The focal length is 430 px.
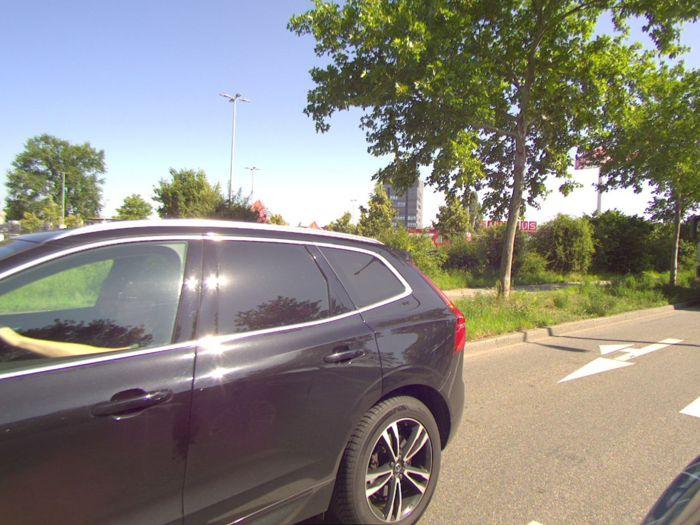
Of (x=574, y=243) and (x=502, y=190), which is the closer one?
(x=502, y=190)

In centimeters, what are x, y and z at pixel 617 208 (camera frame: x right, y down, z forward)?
(2245, -438, 3666)

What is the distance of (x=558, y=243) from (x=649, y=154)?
349 inches

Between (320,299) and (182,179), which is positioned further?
(182,179)

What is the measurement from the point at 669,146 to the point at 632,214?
18.0 metres

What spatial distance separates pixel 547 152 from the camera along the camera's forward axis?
12.0 metres

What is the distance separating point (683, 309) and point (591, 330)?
6852 millimetres

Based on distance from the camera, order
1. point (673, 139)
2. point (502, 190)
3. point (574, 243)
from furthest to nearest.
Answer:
point (574, 243)
point (673, 139)
point (502, 190)

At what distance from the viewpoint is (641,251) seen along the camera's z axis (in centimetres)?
3326

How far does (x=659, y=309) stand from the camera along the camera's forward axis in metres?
12.7

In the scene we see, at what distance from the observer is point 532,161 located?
12854 millimetres

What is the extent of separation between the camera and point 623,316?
11.1 metres

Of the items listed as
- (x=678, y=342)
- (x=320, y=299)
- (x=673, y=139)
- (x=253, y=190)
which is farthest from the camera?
(x=673, y=139)

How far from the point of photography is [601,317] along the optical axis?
10262mm

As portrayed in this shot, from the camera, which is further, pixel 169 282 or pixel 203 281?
pixel 169 282

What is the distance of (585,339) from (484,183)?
7396mm

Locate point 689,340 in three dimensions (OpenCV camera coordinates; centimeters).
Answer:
(626, 139, 809)

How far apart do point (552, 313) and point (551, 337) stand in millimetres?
1439

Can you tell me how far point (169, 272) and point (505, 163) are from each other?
44.1 ft

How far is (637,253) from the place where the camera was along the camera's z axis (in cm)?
3360

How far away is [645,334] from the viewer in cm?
887

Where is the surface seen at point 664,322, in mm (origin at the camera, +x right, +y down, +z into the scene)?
(7609, 1390, 10585)

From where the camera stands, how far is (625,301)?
13032 millimetres
